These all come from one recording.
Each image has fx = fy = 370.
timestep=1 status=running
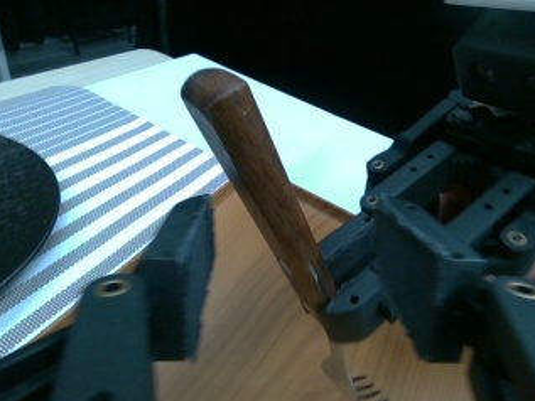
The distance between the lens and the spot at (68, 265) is 24.9 cm.
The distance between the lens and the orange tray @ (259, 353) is 22.8 cm.
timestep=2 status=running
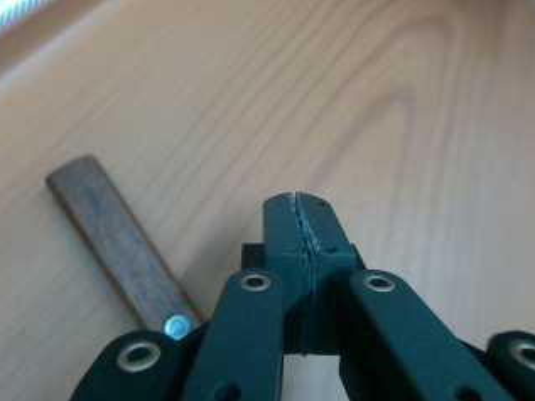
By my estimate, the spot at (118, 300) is 10.6 cm from the camera.
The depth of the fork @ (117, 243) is 10.6 cm.
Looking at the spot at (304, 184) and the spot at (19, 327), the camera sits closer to the spot at (19, 327).
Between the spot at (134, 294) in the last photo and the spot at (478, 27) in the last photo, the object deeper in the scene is the spot at (478, 27) in the last photo.
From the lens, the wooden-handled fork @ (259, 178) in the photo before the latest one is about 10.3 cm away.
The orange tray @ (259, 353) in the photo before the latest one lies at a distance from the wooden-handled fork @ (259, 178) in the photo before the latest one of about 16.1 cm.
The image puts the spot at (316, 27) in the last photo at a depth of 18.3 cm.
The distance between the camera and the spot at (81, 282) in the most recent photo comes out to 10.6 cm.
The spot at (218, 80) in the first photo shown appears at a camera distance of 9.1 cm.
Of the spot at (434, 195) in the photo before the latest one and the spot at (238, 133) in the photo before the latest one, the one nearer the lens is the spot at (238, 133) in the photo before the latest one.
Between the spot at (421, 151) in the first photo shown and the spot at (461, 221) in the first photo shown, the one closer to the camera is the spot at (461, 221) in the first photo shown.
